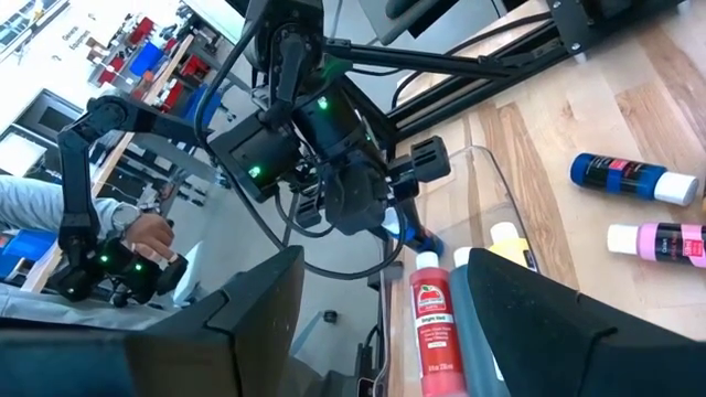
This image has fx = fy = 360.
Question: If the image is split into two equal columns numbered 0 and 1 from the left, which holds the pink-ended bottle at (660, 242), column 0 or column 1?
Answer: Column 1

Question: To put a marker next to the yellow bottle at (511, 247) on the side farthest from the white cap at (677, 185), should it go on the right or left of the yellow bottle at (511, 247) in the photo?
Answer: Left

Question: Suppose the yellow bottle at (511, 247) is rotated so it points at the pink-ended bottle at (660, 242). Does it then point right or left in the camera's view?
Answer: Right

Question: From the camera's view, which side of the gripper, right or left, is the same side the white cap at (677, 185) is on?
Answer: Right

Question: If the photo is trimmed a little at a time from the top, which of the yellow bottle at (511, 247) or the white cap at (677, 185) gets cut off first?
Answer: The white cap

